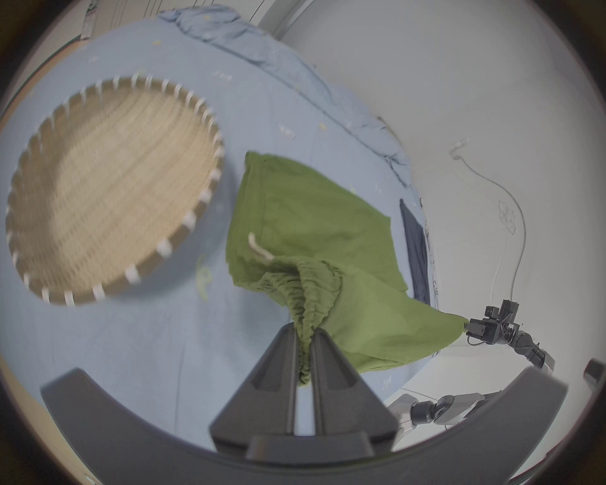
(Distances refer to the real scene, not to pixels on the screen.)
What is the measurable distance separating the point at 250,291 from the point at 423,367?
0.851m

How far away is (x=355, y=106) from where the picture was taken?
23.63 inches

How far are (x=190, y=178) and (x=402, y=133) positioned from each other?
206.9 cm

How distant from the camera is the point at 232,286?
197 mm

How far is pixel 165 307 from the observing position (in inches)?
5.59

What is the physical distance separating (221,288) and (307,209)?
18.0 centimetres

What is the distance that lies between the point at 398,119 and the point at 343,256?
6.044ft

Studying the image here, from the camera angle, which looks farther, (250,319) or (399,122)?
(399,122)

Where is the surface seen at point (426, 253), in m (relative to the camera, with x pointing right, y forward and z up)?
(0.655, 0.733, -0.057)

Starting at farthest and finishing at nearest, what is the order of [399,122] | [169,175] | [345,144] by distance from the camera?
1. [399,122]
2. [345,144]
3. [169,175]

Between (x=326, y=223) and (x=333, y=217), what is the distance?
0.037m

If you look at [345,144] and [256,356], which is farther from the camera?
[345,144]

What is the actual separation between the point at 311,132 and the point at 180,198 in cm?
39.1

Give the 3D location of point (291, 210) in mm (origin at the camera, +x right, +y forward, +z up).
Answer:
(-17, 248, 50)

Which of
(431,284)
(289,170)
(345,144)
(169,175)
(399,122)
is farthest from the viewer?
(399,122)

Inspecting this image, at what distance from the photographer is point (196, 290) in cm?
16.8

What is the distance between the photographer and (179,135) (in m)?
0.168

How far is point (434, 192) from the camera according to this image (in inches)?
39.09

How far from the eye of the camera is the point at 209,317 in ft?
0.555

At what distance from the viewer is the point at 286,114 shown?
0.358m

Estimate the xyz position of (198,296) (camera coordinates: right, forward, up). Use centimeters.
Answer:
(-12.5, 16.8, -6.3)

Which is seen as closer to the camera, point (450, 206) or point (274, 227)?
point (274, 227)

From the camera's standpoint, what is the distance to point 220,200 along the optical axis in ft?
0.696
